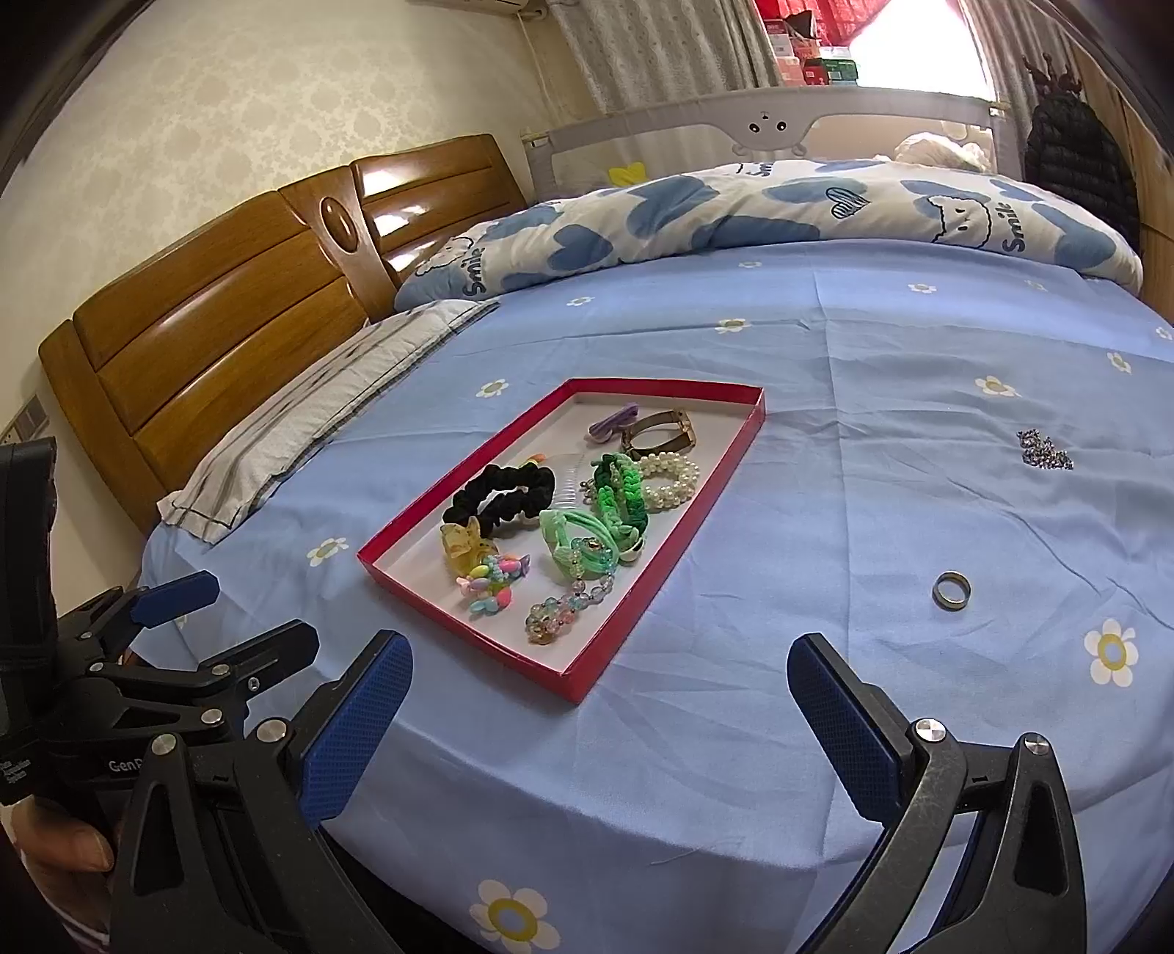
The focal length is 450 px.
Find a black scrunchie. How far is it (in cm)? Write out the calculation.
Location: (527, 501)
Opposite edges: (444, 521), (553, 473)
Span in pixels = sqrt((553 - 444)^2 + (521 - 473)^2) = 119 px
True span: about 9.2 cm
Distance = focal length * true span / span in pixels = 450 * 9.2 / 119 = 34.8 cm
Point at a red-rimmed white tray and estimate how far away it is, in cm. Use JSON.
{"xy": [405, 558], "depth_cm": 33.4}
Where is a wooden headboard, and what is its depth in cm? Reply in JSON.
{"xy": [291, 263], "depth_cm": 83.6}
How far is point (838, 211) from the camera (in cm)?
66.4
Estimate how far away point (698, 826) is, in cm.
14.0
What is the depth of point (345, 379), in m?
0.68
